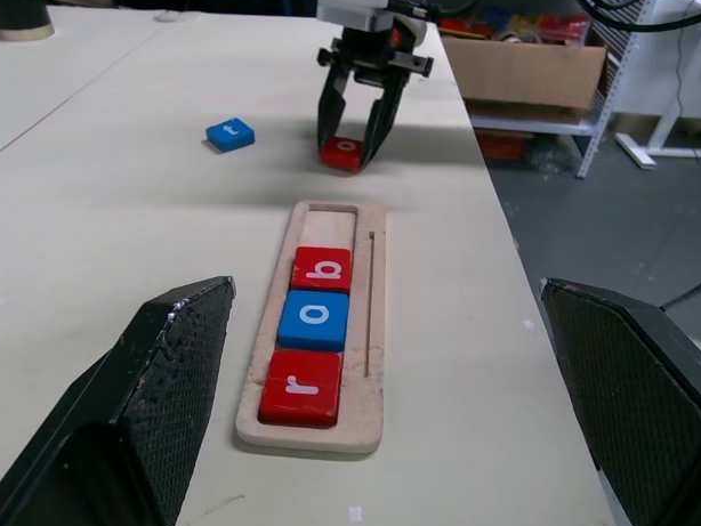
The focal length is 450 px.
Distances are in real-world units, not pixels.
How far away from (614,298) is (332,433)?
0.453ft

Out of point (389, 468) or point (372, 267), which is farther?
point (372, 267)

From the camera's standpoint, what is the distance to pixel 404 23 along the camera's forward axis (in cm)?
30.6

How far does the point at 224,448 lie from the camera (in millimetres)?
187

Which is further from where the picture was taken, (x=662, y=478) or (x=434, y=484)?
(x=434, y=484)

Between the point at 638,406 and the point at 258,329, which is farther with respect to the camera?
the point at 258,329

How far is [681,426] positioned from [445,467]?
0.138 meters

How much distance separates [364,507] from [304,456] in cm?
3.1

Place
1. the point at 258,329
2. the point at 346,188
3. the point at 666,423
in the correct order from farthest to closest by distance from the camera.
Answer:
1. the point at 346,188
2. the point at 258,329
3. the point at 666,423

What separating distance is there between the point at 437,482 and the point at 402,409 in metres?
0.034

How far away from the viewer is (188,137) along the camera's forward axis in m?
0.396

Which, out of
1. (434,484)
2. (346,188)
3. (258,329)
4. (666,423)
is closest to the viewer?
(666,423)

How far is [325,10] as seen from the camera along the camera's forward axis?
286 millimetres

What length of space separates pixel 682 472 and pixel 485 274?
0.217m

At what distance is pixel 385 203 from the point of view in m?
0.328

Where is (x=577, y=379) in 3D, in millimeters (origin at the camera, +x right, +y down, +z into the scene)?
(44, 23, 86)

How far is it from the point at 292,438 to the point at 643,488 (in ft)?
0.468

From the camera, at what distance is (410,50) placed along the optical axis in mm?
326

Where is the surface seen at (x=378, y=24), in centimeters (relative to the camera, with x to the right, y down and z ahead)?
(1.8, -15.5, 28.8)

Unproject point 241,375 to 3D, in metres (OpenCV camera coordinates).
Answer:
(-0.052, 0.054, 0.214)

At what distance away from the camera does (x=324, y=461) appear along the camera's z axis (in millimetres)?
184

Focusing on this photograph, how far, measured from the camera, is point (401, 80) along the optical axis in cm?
33.3

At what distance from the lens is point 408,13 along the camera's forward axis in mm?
287
